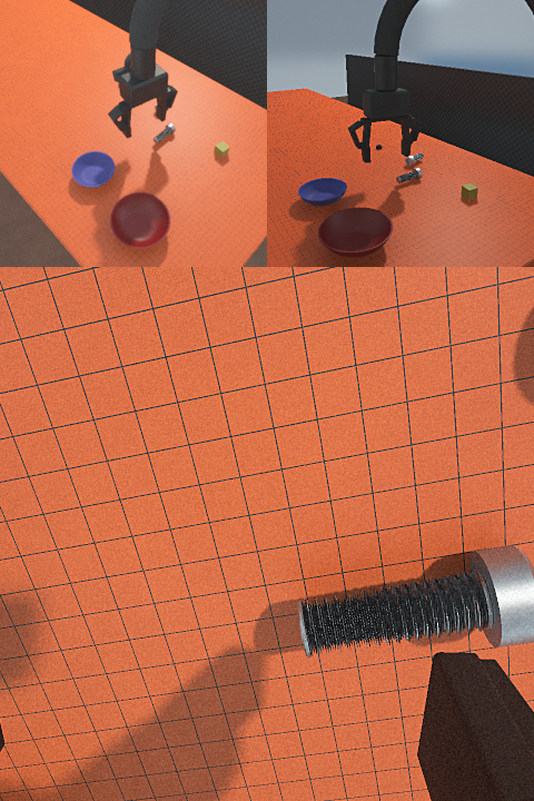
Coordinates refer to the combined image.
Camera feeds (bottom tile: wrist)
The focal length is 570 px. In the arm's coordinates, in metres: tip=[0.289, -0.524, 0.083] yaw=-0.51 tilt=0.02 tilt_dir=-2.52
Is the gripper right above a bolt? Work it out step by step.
Bolt: at (437, 607)
Spot straight below the gripper: (231, 550)
Gap right in the image ≈ 0.053 m
Gap up in the image ≈ -0.006 m
Image right, in the arm's axes = (cos(yaw), sin(yaw)) = (cos(-0.51), sin(-0.51)) = (0.873, -0.488)
Image up, in the arm's axes = (-sin(yaw), cos(yaw)) = (0.488, 0.873)
Move = gap right × image right + gap up × image up = 0.053 × (0.873, -0.488) + (-0.006) × (0.488, 0.873) = (0.043, -0.031) m
New position = tip + move = (0.289, -0.524) + (0.043, -0.031) = (0.332, -0.555) m
Distance to move = √(0.043² + (-0.031)²) = 0.053 m
Lined up (within 0.02 m)? 0.053 ≥ 0.02, so no
